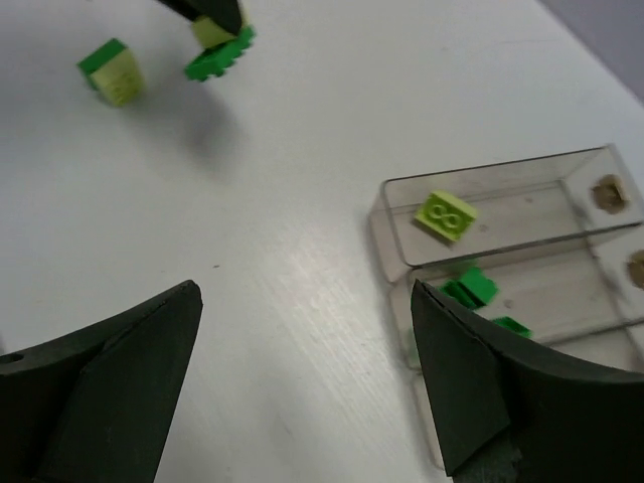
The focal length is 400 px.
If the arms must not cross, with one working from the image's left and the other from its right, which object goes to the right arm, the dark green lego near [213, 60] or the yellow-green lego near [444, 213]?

the yellow-green lego

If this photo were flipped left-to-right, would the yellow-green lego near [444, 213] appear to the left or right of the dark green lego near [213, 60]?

left

